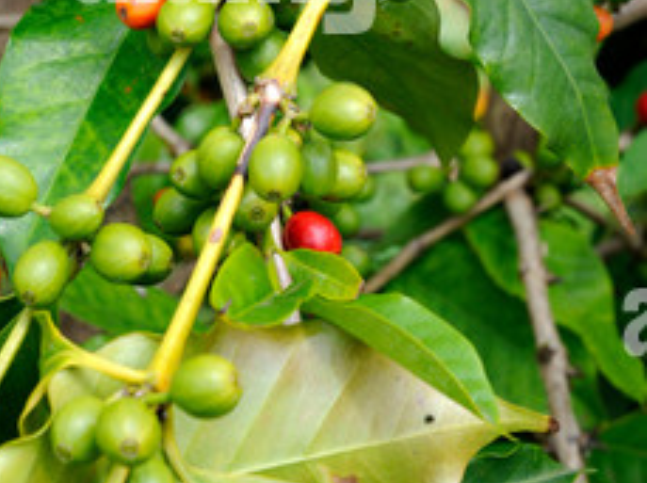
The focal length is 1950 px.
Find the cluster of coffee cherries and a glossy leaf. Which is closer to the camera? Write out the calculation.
Cluster of coffee cherries: at (134, 425), depth ≈ 38.2 cm
Glossy leaf: at (340, 422), depth ≈ 42.5 cm
Depths: 38.2 < 42.5
Closer to the camera: cluster of coffee cherries
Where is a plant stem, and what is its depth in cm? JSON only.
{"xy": [139, 125], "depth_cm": 44.4}
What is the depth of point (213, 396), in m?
0.391
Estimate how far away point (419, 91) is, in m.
0.558
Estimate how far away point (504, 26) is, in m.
0.526
